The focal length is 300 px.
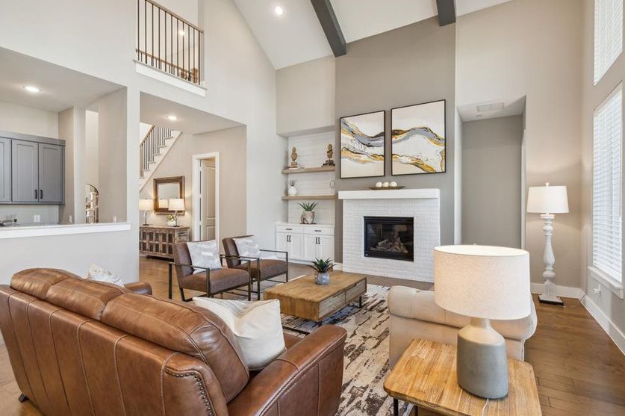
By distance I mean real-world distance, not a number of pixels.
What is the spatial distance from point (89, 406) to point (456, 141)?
5263mm

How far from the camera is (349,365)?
2282 millimetres

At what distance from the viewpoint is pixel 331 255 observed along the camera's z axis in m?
6.06

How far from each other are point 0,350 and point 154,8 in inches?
249

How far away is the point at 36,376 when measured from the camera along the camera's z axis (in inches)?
64.6

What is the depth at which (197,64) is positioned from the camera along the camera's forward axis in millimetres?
5398

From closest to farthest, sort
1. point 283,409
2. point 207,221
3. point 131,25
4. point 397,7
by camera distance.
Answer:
point 283,409
point 131,25
point 397,7
point 207,221

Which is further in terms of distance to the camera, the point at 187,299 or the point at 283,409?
the point at 187,299

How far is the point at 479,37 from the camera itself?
461 centimetres

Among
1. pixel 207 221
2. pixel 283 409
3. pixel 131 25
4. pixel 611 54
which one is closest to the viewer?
pixel 283 409

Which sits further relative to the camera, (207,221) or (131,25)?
(207,221)

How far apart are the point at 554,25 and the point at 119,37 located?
232 inches

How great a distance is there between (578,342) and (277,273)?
3.32 metres

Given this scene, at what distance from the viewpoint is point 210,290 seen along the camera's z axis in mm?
3324

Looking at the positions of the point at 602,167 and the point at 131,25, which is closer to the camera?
the point at 602,167

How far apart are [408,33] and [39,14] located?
5023 mm

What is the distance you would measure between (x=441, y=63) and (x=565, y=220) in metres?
2.97

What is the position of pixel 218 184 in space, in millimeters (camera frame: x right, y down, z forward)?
(-1933, -494, 6321)

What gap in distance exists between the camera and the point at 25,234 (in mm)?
3295

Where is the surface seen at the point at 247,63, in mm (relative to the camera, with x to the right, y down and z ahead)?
(-1266, -2836, 5997)

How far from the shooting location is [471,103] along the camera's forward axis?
4654mm

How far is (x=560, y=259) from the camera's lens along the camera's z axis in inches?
160

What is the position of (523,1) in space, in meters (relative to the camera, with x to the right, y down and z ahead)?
(3.04, -2.98, 4.30)
